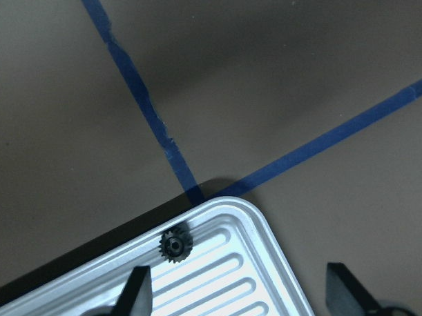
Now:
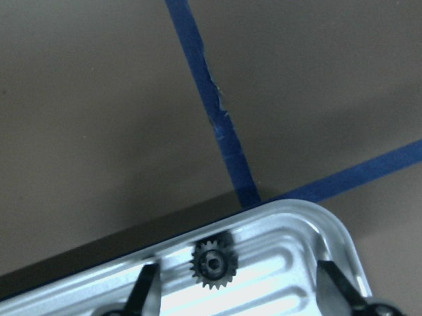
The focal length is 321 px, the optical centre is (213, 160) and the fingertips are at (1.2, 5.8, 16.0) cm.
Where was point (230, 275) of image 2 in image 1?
[186, 251]
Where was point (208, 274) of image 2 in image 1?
[172, 253]
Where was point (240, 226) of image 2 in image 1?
[191, 217]
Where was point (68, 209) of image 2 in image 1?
[69, 220]
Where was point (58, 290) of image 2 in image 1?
[71, 277]
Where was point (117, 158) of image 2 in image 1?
[99, 181]
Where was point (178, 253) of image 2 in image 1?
[150, 241]
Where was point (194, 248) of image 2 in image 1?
[161, 237]
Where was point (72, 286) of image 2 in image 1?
[80, 273]
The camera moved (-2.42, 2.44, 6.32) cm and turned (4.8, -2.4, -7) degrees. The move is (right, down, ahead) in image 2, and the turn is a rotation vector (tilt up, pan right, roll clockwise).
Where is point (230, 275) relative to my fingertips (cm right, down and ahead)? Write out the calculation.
Match in image 1: (186, 251)
Lens distortion: small
With the camera's turn undone = (186, 251) rotated by (-4.8, 2.4, 7) degrees = (186, 277)
Disparity in x = 186 - 230 = -44 px
Pixels from centre = 186 - 213 = -27 px
Depth = (focal length * move right - pixels from centre * move ahead) / disparity = (321 * (-2.42) - (-27) * 6.32) / (-44) = (-776.82 - (-170.64)) / (-44) = -606.18 / (-44) = 13.8 cm
Right of the camera = (x - centre x) * depth / focal length = (230 - 213) * 13.8 / 321 = 0.7 cm
Down from the camera = (y - centre y) * depth / focal length = (275 - 160) * 13.8 / 321 = 4.9 cm
Offset = (right, down, depth) - fingertips = (0.7, 4.9, 13.8) - (1.2, 5.8, 16.0) = (-0.5, -0.9, -2.2) cm
Between the fingers? maybe
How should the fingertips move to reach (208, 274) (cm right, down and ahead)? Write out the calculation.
Match in image 1: (172, 253)
Lens distortion: small
With the camera's turn undone = (172, 253) rotated by (-4.8, 2.4, 7) degrees = (172, 277)
Disparity in x = 172 - 208 = -36 px
Pixels from centre = 172 - 213 = -41 px
Depth = (focal length * move right - pixels from centre * move ahead) / disparity = (321 * (-2.42) - (-41) * 6.32) / (-36) = (-776.82 - (-259.12)) / (-36) = -517.7 / (-36) = 14.4 cm
Right of the camera = (x - centre x) * depth / focal length = (208 - 213) * 14.4 / 321 = -0.2 cm
Down from the camera = (y - centre y) * depth / focal length = (274 - 160) * 14.4 / 321 = 5.1 cm
Offset = (right, down, depth) - fingertips = (-0.2, 5.1, 14.4) - (1.2, 5.8, 16.0) = (-1.4, -0.7, -1.6) cm
Between the fingers? yes
